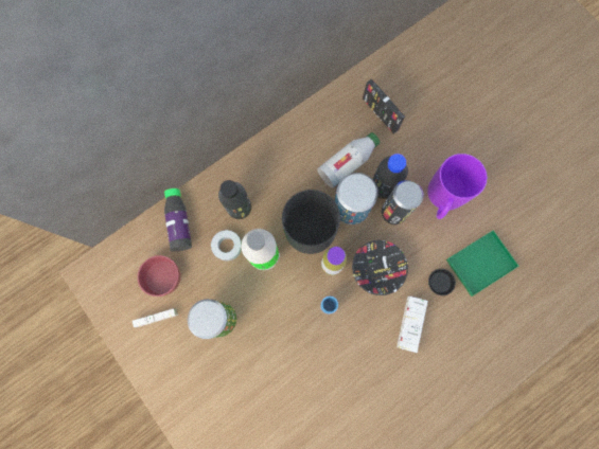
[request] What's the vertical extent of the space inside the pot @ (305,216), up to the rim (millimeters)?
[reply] 84
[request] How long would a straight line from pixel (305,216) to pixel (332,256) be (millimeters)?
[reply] 156
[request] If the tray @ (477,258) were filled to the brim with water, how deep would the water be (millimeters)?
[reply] 10
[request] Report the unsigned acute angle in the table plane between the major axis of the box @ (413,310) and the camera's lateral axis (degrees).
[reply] 75
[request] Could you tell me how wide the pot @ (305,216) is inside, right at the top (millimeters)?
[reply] 102
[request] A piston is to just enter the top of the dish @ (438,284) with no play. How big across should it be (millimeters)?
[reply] 50
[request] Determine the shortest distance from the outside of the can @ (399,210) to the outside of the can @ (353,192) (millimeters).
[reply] 23
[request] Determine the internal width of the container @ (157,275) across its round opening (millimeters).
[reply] 73
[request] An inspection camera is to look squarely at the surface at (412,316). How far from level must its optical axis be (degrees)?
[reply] 89
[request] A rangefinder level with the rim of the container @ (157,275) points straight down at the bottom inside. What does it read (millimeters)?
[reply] 32
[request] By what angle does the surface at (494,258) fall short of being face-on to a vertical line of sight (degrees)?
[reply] 0
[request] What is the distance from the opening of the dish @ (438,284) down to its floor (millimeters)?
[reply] 10
